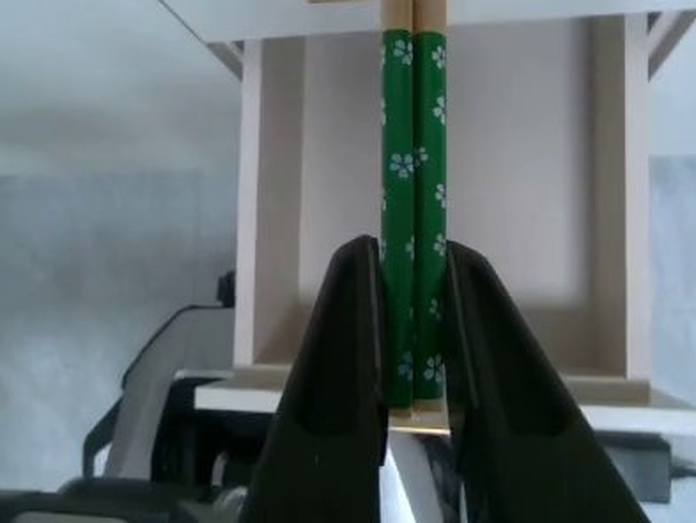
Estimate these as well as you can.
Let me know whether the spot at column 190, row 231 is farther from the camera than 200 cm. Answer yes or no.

no

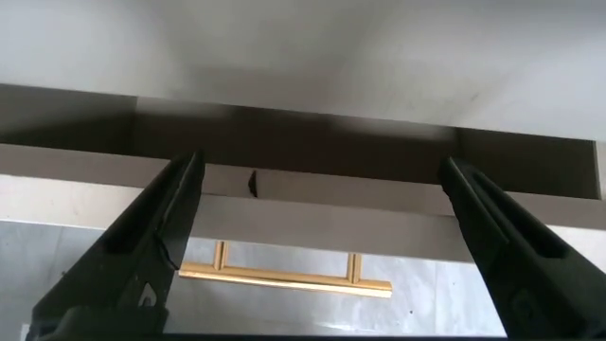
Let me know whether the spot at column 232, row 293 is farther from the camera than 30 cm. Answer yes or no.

yes

